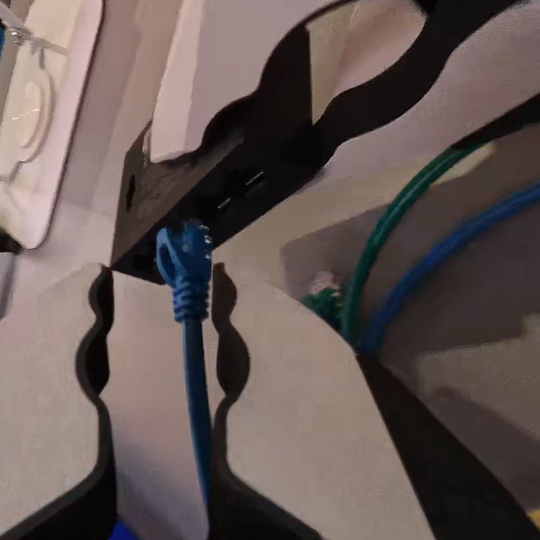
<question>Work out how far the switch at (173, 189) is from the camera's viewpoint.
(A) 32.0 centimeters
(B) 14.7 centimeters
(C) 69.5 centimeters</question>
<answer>B</answer>
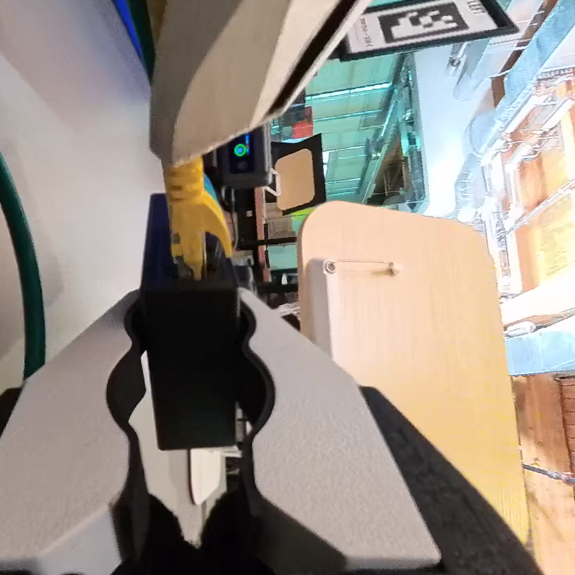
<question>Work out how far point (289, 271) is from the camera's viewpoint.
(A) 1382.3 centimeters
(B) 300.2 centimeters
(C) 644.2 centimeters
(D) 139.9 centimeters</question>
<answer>B</answer>
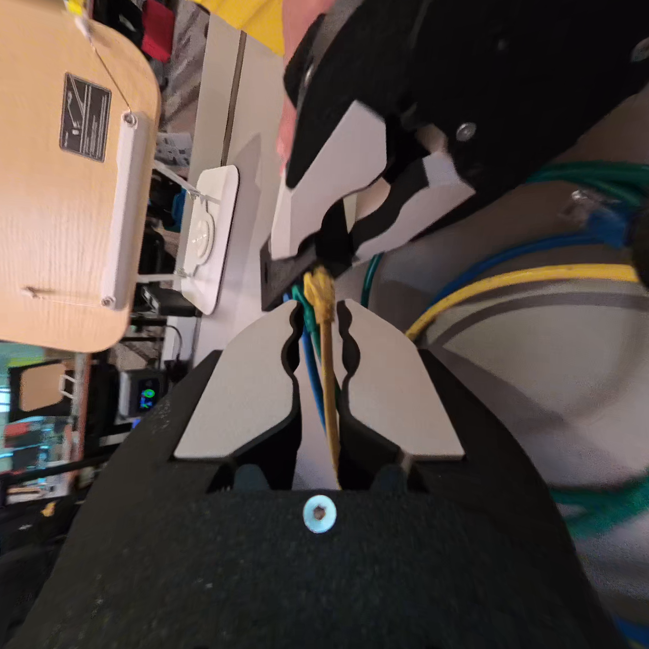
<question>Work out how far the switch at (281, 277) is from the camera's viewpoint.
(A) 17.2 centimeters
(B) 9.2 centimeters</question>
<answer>A</answer>
